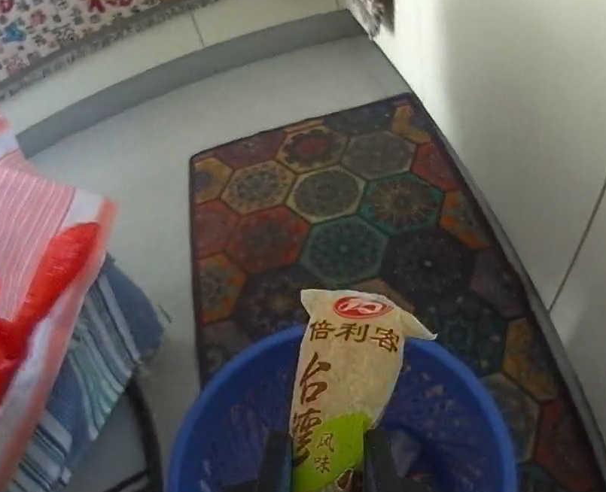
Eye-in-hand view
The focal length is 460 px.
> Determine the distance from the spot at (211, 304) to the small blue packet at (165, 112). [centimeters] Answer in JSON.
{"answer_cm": null}
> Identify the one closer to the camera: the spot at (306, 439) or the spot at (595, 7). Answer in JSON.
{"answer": "spot at (306, 439)"}
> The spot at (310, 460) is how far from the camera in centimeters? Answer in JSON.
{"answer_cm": 9.9}
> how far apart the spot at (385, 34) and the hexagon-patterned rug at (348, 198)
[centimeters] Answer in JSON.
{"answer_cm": 32.8}
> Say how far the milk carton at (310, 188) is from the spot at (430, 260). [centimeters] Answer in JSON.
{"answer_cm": null}
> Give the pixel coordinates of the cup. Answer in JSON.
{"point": null}
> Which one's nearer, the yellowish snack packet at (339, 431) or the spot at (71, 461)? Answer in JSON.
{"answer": "yellowish snack packet at (339, 431)"}
